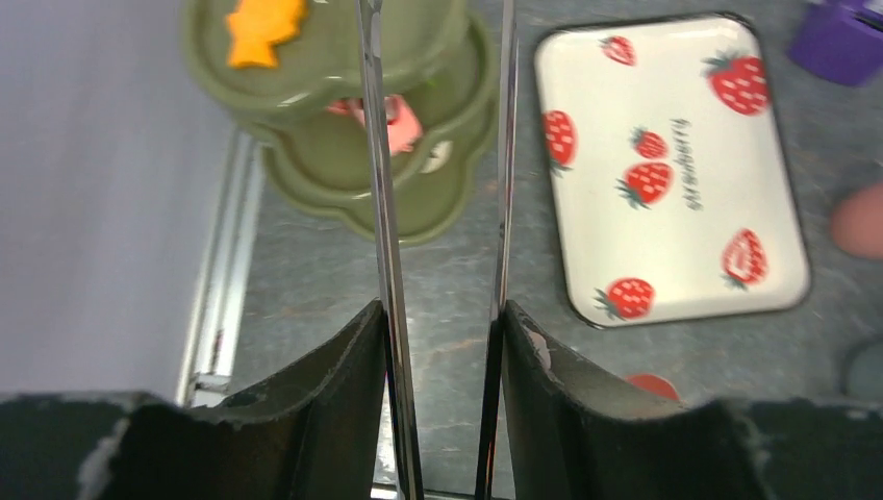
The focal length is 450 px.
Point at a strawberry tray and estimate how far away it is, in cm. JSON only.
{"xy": [679, 229], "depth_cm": 49.9}
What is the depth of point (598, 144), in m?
0.52
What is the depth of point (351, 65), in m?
0.27
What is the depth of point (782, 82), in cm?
52.5
